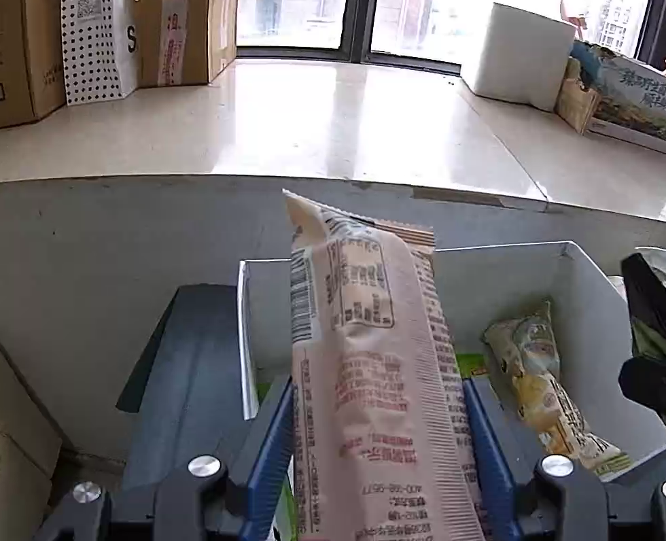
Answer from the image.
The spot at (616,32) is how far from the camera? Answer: 71.0 centimeters.
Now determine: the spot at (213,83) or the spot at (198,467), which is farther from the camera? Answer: The spot at (213,83).
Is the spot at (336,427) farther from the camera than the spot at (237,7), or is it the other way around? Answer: The spot at (237,7).
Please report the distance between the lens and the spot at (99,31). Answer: 47.8 centimeters.
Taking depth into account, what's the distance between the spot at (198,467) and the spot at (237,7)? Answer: 83.7 centimeters.
